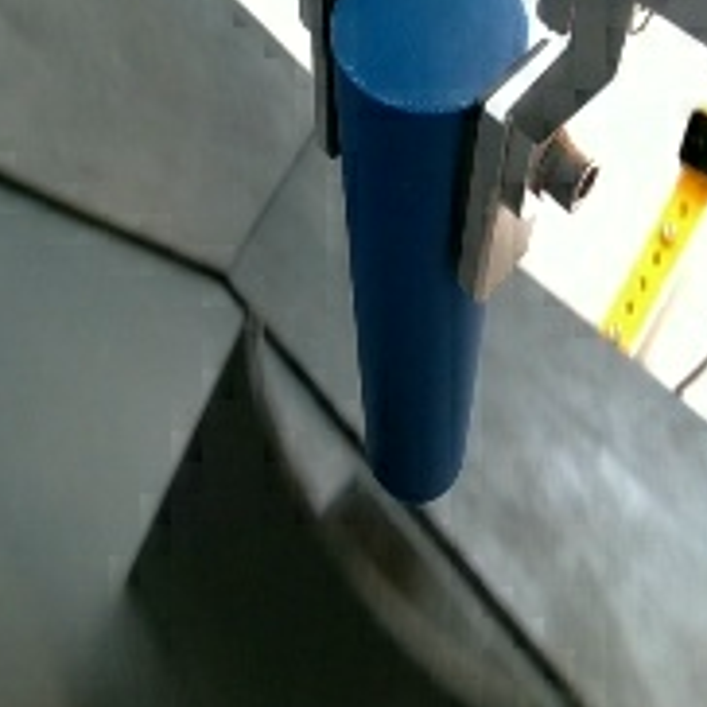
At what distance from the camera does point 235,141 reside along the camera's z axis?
53.2 centimetres

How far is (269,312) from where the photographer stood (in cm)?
48.9

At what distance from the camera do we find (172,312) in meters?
0.398

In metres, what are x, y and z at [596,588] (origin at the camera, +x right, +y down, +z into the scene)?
(0.143, 0.104, 0.358)

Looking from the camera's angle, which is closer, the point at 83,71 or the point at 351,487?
the point at 351,487

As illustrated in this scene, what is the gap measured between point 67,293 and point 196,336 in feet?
0.288

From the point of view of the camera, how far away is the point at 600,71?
9.6 cm

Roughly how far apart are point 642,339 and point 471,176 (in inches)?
18.83

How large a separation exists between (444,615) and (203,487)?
107 millimetres

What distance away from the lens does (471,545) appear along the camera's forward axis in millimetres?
374

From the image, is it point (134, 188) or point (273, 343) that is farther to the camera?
point (273, 343)

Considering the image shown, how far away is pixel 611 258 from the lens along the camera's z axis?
562mm

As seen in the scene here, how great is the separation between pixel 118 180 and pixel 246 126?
0.489 feet

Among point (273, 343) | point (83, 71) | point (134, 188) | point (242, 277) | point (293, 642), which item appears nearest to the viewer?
point (293, 642)

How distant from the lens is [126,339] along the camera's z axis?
12.75 inches

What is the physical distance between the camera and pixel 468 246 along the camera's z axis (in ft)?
0.413

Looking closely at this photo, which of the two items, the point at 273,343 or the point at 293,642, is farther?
the point at 273,343

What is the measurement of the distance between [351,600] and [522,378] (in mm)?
320

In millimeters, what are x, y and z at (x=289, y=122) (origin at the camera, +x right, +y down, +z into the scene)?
(-64, -173, 602)

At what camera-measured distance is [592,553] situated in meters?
0.370

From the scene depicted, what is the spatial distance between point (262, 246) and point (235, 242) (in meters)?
0.023

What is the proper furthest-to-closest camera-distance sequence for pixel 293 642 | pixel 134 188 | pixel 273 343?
1. pixel 273 343
2. pixel 134 188
3. pixel 293 642

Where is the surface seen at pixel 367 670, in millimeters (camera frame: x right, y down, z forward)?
(3, 57, 148)
